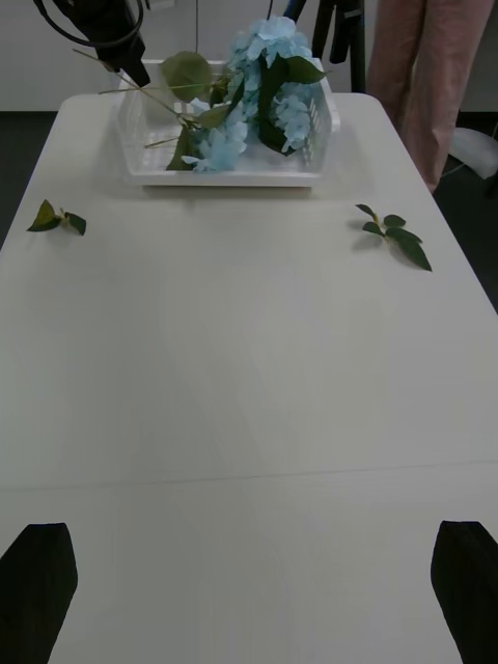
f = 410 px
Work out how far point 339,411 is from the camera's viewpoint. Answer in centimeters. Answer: 47.9 cm from the camera.
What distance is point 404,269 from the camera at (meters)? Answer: Estimated at 0.624 m.
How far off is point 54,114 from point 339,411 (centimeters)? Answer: Around 266.4 cm.
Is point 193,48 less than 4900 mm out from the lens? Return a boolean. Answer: True
